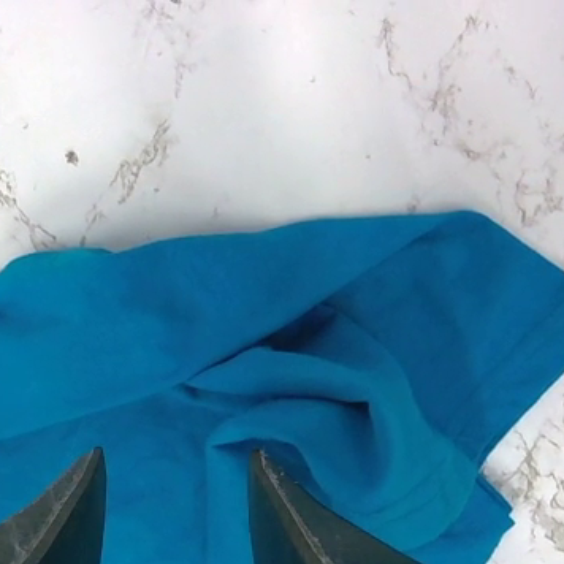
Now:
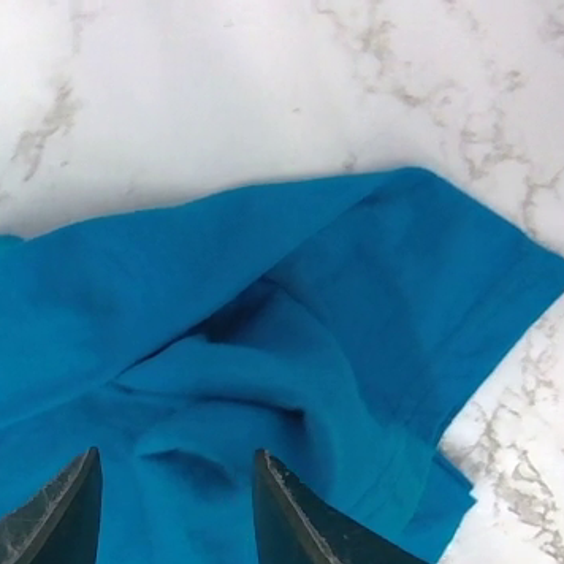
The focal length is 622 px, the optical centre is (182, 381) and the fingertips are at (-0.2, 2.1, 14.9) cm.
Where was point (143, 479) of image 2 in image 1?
[212, 469]
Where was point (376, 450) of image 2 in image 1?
[428, 449]
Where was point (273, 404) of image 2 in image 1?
[336, 408]
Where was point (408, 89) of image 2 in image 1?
[469, 144]
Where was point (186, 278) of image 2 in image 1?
[260, 294]
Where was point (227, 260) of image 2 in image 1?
[298, 282]
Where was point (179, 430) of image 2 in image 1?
[251, 423]
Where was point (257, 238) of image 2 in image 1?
[326, 264]
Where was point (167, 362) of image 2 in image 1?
[238, 366]
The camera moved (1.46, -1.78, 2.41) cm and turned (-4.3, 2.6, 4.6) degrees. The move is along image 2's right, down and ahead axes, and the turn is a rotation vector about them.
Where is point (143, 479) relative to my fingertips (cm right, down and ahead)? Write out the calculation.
Same point in image 1: (212, 469)
Lens distortion: small
Without the rotation = (212, 469) rotated by (4.3, -2.6, -4.6) degrees = (189, 420)
Parallax in y = 420 - 479 = -59 px
Pixels from centre = 420 - 381 = 39 px
Depth = (focal length * move down - pixels from centre * move ahead) / parallax = (622 * (-1.78) - 39 * 2.41) / (-59) = (-1107.16 - 93.99) / (-59) = -1201.15 / (-59) = 20.4 cm
Right of the camera = (x - centre x) * depth / focal length = (143 - 182) * 20.4 / 622 = -1.3 cm
Down from the camera = (y - centre y) * depth / focal length = (479 - 381) * 20.4 / 622 = 3.2 cm
From the fingertips = (right, down, depth) - fingertips = (-1.3, 3.2, 20.4) - (-0.2, 2.1, 14.9) = (-1.1, 1.1, 5.5) cm
Between the fingers? no
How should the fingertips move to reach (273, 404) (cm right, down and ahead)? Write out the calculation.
Same point in image 1: (336, 408)
Lens distortion: small
Without the rotation = (336, 408) rotated by (4.3, -2.6, -4.6) degrees = (306, 350)
Parallax in y = 350 - 404 = -54 px
Pixels from centre = 350 - 381 = -31 px
Depth = (focal length * move down - pixels from centre * move ahead) / parallax = (622 * (-1.78) - (-31) * 2.41) / (-54) = (-1107.16 - (-74.71)) / (-54) = -1032.45 / (-54) = 19.1 cm
Right of the camera = (x - centre x) * depth / focal length = (273 - 182) * 19.1 / 622 = 2.8 cm
Down from the camera = (y - centre y) * depth / focal length = (404 - 381) * 19.1 / 622 = 0.7 cm
From the fingertips = (right, down, depth) - fingertips = (2.8, 0.7, 19.1) - (-0.2, 2.1, 14.9) = (3.0, -1.4, 4.2) cm
Between the fingers? no
